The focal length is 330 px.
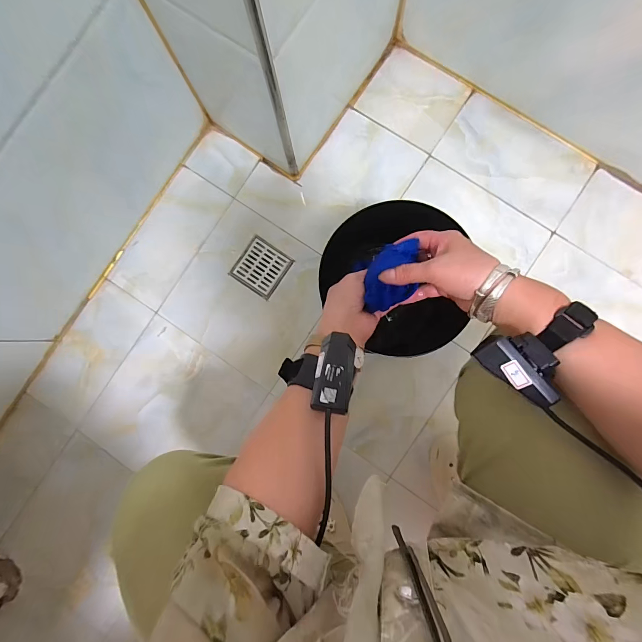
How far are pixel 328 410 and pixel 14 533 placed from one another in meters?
0.86

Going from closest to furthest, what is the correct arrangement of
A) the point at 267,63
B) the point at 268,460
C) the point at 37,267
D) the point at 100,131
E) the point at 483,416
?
the point at 268,460, the point at 483,416, the point at 267,63, the point at 100,131, the point at 37,267

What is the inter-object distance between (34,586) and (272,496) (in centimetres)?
82.0

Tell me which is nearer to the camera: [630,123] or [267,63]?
[267,63]

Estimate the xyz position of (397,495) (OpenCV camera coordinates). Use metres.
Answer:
(0.155, 0.357, 0.671)

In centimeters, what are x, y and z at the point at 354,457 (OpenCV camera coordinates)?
(6.9, 27.9, 67.3)

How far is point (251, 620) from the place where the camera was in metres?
0.20

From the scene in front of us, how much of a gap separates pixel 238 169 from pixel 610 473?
77.1 centimetres

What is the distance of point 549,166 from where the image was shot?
702 millimetres

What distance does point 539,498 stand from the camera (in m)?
0.32

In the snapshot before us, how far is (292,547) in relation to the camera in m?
0.25

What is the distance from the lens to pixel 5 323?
609 mm

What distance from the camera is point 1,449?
2.307 feet

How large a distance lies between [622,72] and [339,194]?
521 millimetres

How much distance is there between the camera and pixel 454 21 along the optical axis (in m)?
0.67

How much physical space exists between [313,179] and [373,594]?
707 mm

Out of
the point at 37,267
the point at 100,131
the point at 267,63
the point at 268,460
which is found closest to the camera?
the point at 268,460

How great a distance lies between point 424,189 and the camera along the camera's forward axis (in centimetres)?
69.9

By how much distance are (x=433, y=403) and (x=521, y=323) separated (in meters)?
0.42

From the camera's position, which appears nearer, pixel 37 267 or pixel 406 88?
pixel 37 267

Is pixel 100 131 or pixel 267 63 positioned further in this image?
pixel 100 131

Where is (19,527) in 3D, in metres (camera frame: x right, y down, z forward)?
(-0.639, 0.439, 0.698)

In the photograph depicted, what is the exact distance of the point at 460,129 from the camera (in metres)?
0.71
